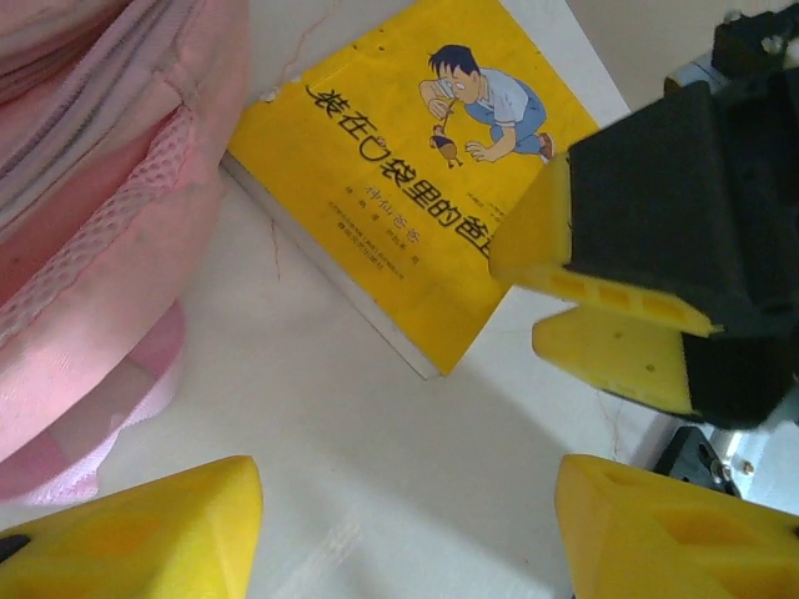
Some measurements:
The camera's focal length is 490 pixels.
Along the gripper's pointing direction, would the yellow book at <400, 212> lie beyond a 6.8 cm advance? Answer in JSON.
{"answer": true}
